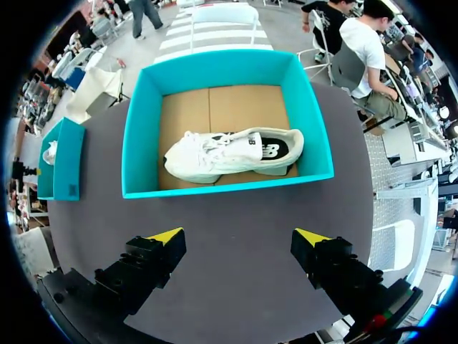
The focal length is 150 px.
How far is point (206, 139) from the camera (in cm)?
27.8
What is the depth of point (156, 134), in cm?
34.0
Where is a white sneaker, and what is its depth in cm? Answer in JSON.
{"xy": [199, 158], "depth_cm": 27.1}
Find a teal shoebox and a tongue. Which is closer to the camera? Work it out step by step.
Teal shoebox: at (201, 71), depth ≈ 29.9 cm
Tongue: at (248, 146), depth ≈ 25.8 cm
Depths: 25.8 < 29.9
Answer: tongue
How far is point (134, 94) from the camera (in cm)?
22.6
